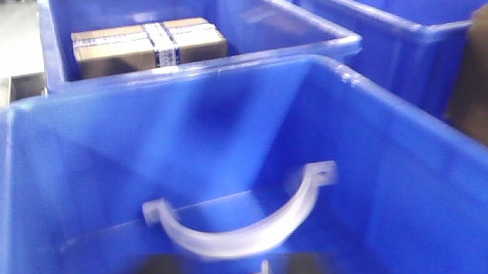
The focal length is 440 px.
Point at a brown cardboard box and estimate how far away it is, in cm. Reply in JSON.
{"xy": [142, 47], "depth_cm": 74.4}
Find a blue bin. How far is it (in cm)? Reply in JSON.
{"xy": [412, 29], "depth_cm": 58.9}
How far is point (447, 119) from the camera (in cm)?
64.4
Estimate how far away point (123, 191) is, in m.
0.481
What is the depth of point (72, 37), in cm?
77.6
